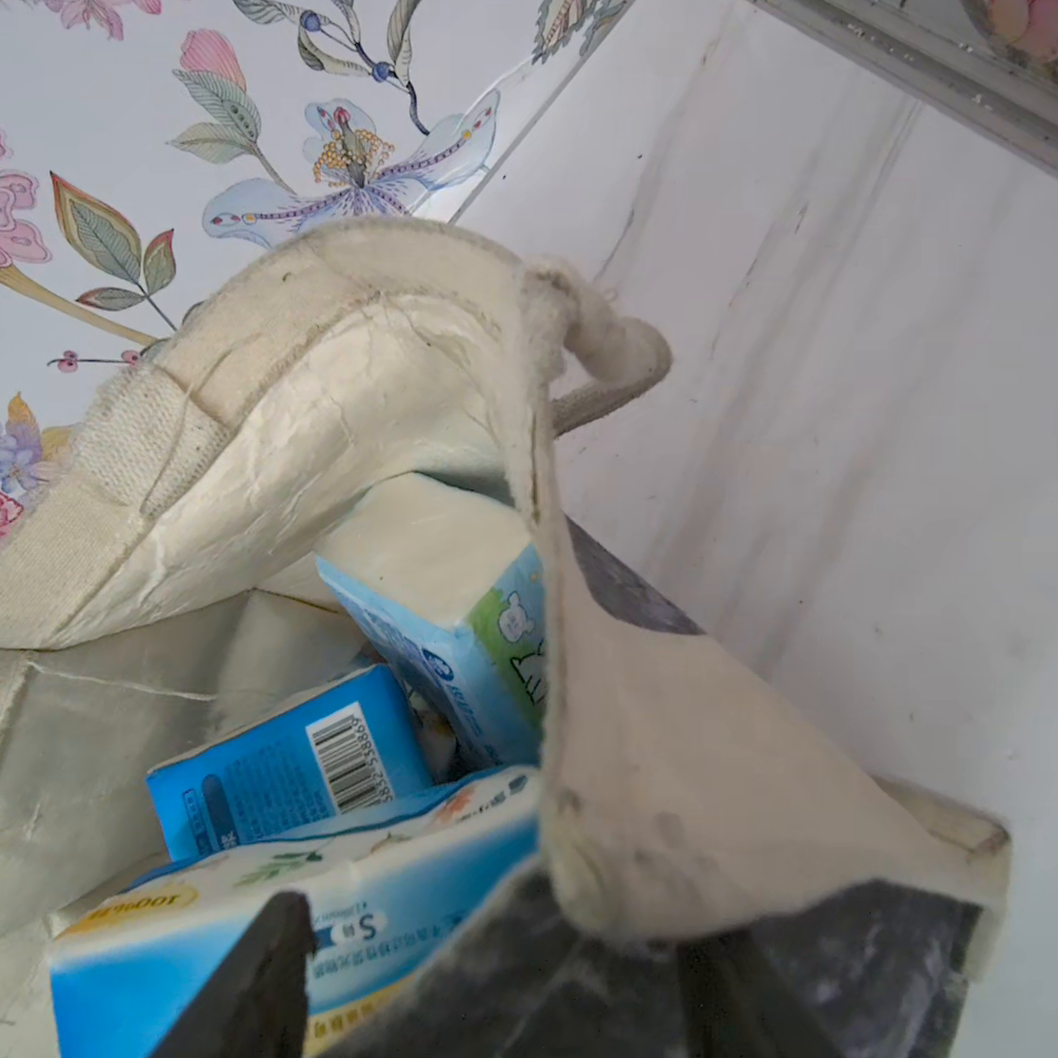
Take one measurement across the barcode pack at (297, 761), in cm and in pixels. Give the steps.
Physical size ≈ 9.7 cm
Edge pixels: (155, 810), (411, 723)
Size in the image = sqrt((411 - 155)^2 + (810 - 723)^2) = 270 px
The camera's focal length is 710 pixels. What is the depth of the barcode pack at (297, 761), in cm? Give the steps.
Distance from the camera = focal length * physical size / size in the image = 710 * 9.7 / 270 = 25.5 cm
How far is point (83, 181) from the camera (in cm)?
48.6
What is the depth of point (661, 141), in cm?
45.0
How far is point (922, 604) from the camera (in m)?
0.300
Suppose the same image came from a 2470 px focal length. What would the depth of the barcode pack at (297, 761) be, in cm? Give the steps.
Distance from the camera = focal length * physical size / size in the image = 2470 * 9.7 / 270 = 88.7 cm
